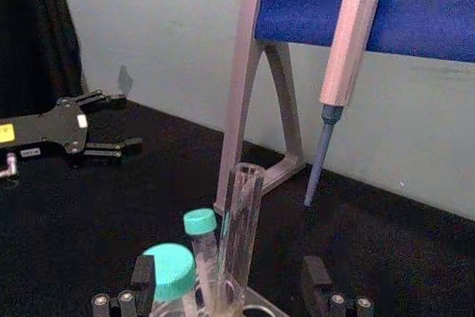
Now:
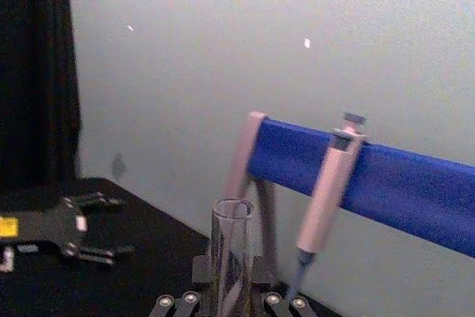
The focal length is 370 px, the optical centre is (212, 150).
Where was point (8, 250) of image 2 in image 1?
[10, 156]
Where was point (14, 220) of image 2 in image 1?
[9, 126]
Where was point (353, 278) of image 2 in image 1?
[386, 144]
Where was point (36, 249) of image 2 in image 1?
[38, 151]
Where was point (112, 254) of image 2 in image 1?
[121, 147]
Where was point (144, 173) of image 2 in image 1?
[151, 81]
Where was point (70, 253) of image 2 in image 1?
[76, 151]
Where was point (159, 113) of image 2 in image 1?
[154, 8]
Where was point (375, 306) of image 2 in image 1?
[411, 170]
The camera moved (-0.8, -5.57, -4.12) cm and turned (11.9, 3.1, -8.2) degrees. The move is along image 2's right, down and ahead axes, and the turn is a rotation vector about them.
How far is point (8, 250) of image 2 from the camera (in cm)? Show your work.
In image 1: (10, 156)
Lens distortion: small
Without the rotation = (10, 156) rotated by (-11.9, -3.1, 8.2) degrees = (-25, 203)
Disparity in y = 203 − 250 = -47 px
Pixels from centre = 203 − 150 = 53 px
Depth = (focal length × move down − pixels from centre × move ahead) / disparity = (370 × (-5.57) − 53 × (-4.12)) / (-47) = (-2060.9 − (-218.36)) / (-47) = -1842.54 / (-47) = 39.2 cm
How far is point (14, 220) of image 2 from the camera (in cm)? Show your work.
In image 1: (9, 126)
Lens distortion: small
Without the rotation = (9, 126) rotated by (-11.9, -3.1, 8.2) degrees = (-18, 172)
Disparity in y = 172 − 220 = -48 px
Pixels from centre = 172 − 150 = 22 px
Depth = (focal length × move down − pixels from centre × move ahead) / disparity = (370 × (-5.57) − 22 × (-4.12)) / (-48) = (-2060.9 − (-90.64)) / (-48) = -1970.26 / (-48) = 41.0 cm
